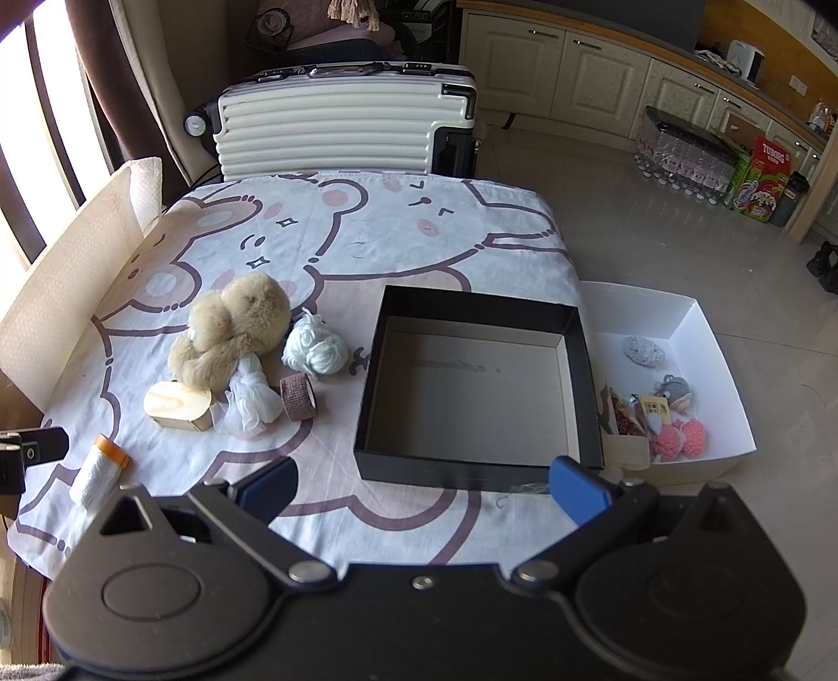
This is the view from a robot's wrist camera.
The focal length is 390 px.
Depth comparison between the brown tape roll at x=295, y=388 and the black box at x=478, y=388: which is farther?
The black box.
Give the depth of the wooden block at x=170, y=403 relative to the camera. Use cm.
34.3 centimeters.
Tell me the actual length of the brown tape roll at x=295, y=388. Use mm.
43 millimeters.
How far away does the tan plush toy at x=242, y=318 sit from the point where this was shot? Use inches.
14.1 inches.
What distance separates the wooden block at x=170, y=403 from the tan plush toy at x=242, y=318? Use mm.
122 millimeters.
